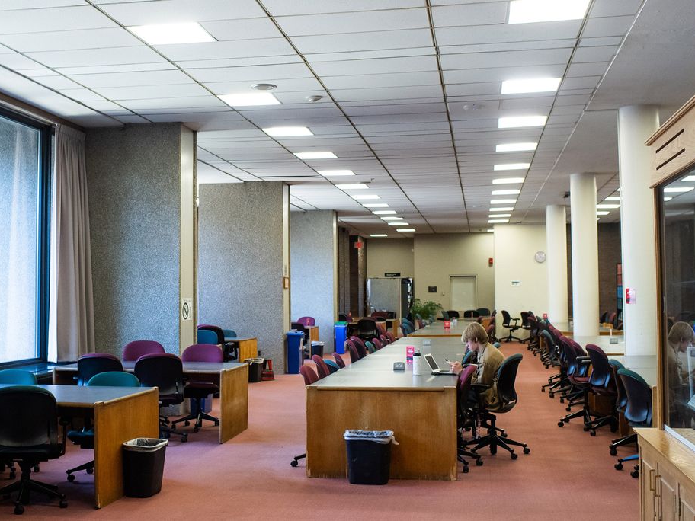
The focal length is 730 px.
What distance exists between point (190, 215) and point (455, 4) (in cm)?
473

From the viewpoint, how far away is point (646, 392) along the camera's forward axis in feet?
18.7

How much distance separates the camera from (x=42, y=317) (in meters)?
8.06

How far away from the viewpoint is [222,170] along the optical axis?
11.8m

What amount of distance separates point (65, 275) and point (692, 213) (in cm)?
683

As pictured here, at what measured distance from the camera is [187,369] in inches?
292

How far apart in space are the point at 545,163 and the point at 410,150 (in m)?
2.50

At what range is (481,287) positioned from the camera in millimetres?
24649

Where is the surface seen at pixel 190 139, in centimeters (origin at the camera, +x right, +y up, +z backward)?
(-188, 145, -875)

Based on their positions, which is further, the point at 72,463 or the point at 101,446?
the point at 72,463

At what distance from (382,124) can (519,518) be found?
5061 millimetres

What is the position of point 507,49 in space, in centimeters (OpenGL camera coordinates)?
(128, 169, -584)

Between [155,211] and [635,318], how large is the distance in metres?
5.40

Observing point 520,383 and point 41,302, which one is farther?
point 520,383

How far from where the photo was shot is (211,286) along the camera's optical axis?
13.1 m

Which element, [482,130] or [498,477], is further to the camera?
[482,130]

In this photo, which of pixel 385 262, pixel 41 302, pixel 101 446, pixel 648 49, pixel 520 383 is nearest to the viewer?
pixel 101 446

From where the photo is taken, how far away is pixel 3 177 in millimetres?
7566

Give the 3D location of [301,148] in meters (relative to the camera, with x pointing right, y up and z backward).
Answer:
(-0.63, 1.52, -9.98)

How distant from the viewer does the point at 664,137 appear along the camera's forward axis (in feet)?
11.3

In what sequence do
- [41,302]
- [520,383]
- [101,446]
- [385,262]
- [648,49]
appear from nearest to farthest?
[101,446] → [648,49] → [41,302] → [520,383] → [385,262]

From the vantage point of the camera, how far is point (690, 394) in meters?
3.20

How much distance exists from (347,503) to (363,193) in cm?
1000
